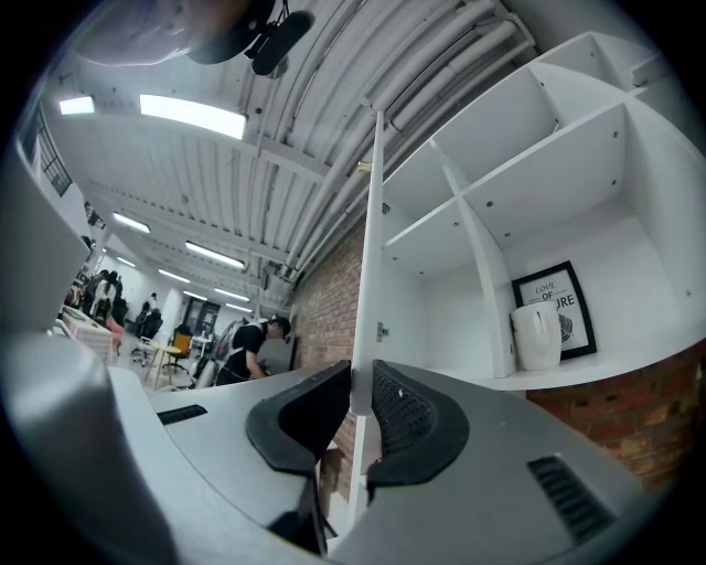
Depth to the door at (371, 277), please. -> about 5 in
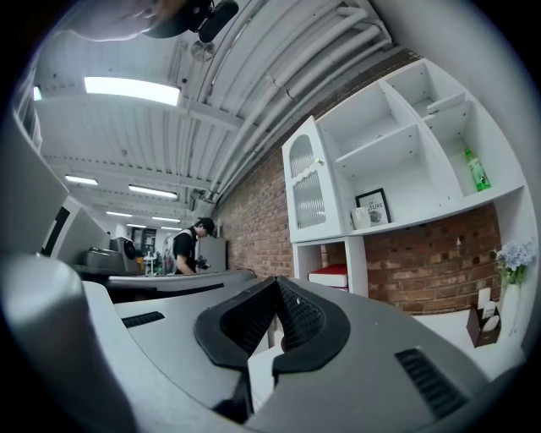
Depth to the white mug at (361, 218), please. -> about 18 in
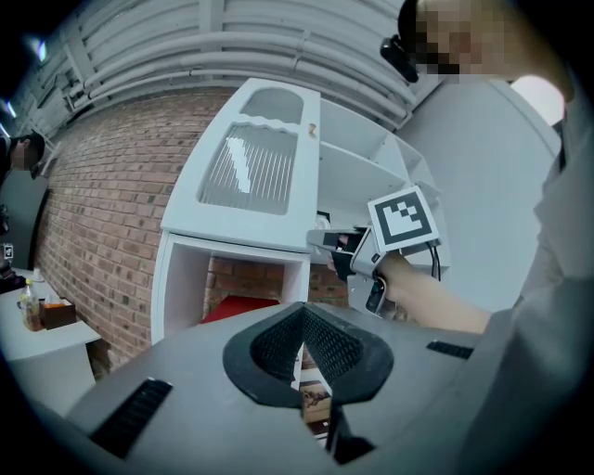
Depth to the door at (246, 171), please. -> about 11 in
